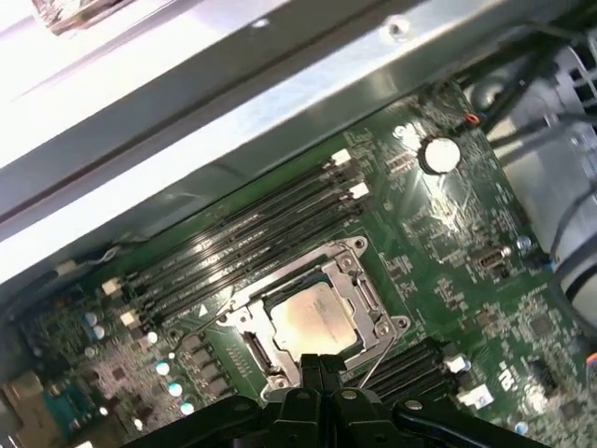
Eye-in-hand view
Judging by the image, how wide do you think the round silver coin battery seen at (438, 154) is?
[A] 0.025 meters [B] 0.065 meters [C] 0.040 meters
A
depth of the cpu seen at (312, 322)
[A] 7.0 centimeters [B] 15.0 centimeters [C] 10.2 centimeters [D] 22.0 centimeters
D
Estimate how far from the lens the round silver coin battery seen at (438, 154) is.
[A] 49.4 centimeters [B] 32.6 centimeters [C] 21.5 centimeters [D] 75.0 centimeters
C
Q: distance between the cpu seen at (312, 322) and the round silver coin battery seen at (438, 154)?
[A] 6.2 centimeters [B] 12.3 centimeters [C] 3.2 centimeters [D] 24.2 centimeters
B
